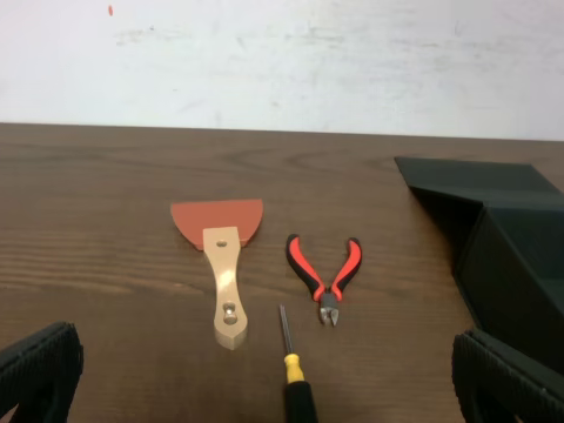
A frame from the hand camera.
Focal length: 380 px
Prompt: From the camera's view, which side of the gripper is the wooden handle not on, left or right?
Response: right

Prompt: Shifting the gripper to the camera's right: is that moving closer to the wooden handle?
Response: no

